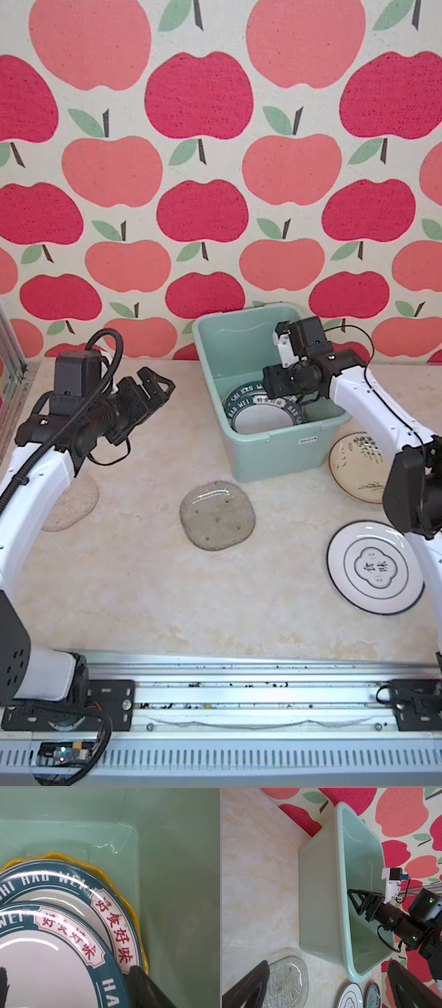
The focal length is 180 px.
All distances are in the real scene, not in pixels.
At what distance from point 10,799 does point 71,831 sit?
83 mm

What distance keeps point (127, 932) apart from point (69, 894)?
0.063m

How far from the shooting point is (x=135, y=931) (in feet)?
0.579

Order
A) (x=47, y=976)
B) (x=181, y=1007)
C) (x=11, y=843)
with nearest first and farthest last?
(x=181, y=1007) → (x=47, y=976) → (x=11, y=843)

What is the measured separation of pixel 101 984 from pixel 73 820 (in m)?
0.172

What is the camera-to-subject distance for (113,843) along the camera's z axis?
22.6 centimetres

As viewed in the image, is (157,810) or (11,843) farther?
(11,843)

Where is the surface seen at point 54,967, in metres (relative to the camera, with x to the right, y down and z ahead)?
(-0.053, 0.061, 0.173)

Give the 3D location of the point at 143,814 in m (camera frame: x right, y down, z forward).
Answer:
(0.035, -0.085, 0.202)

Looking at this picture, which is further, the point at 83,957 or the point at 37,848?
the point at 37,848

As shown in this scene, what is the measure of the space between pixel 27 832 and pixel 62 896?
3.99 inches

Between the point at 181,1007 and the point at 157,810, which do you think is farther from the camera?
the point at 157,810

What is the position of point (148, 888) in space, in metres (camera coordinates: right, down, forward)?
(0.037, -0.010, 0.202)

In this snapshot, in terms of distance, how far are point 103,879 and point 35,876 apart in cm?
6.9

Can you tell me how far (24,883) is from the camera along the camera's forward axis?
172 millimetres

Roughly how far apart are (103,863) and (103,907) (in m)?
0.062

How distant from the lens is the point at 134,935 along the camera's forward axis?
175 millimetres

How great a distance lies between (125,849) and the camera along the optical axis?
0.744 feet

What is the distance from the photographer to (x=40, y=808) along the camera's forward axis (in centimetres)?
20.4

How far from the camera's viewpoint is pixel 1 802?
19.0 cm

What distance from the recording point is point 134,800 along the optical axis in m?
0.184

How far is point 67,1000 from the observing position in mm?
175

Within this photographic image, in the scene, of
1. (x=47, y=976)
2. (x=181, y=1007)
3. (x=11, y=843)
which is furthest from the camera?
(x=11, y=843)
